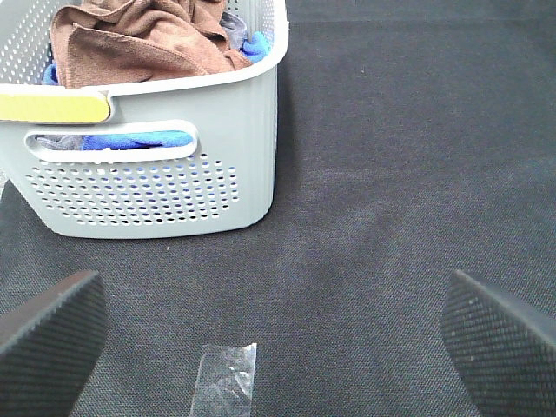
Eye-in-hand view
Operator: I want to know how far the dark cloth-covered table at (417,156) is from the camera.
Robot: roughly 49.1 cm
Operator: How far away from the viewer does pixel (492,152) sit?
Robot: roughly 49.2 cm
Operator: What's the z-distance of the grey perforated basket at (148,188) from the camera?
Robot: roughly 35.8 cm
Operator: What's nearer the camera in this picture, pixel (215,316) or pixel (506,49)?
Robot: pixel (215,316)
